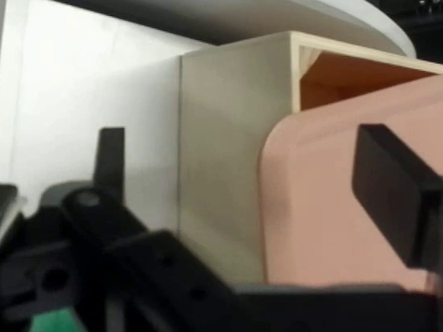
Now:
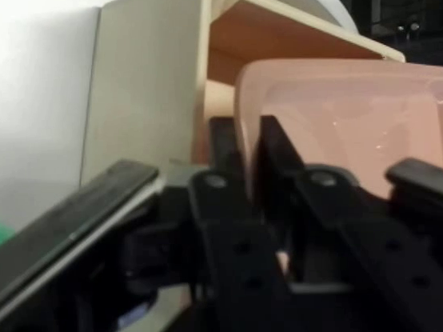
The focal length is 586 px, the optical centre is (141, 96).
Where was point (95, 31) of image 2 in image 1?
[178, 77]
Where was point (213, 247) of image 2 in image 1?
on the gripper
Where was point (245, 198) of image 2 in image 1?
on the gripper
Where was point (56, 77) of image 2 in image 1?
[150, 134]
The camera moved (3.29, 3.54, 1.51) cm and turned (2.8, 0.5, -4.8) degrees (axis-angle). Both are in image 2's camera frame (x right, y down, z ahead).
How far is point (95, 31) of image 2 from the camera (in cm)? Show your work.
In image 1: (178, 77)
Lens distortion: small
With the camera's turn undone = (178, 77) rotated by (-2.8, -0.5, 4.8) degrees = (173, 109)
Parallax in x = 173 - 95 = 78 px
Pixels from centre = 173 - 141 = 32 px
Depth = (focal length × move right - pixels from centre × move ahead) / parallax = (586 × 3.29 - 32 × 1.51) / 78 = (1927.94 - 48.32) / 78 = 1879.62 / 78 = 24.1 cm
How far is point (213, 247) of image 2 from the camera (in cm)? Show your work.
In image 1: it moves with the camera, so can't triangulate
Depth by eye ≈ 9.8 cm
